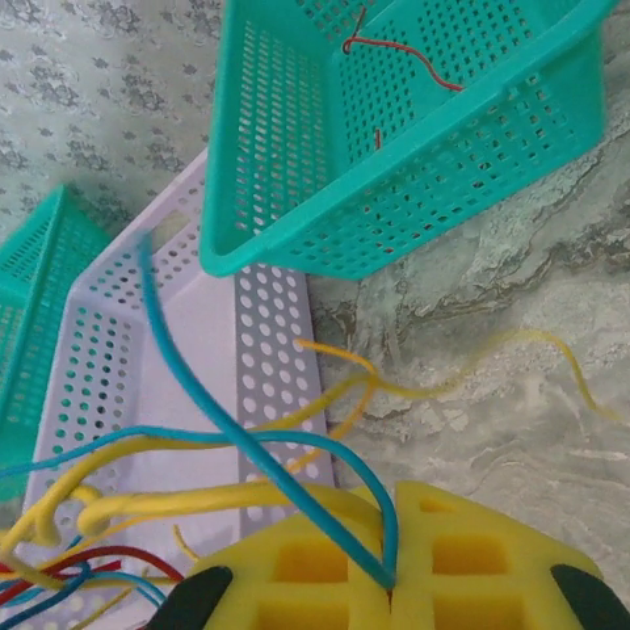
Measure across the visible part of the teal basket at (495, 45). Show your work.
True span: about 25.5 cm
Opposite edges: (210, 139), (599, 139)
Span in the image = 599 - 210 = 389 px
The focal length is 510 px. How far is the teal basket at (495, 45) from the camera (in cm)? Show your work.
Depth = focal length * true span / span in the image = 510 * 25.5 / 389 = 33.4 cm
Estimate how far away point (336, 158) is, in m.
0.44
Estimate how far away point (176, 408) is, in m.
0.46
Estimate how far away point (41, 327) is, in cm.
50.8
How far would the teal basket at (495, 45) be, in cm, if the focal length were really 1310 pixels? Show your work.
Depth = focal length * true span / span in the image = 1310 * 25.5 / 389 = 85.9 cm
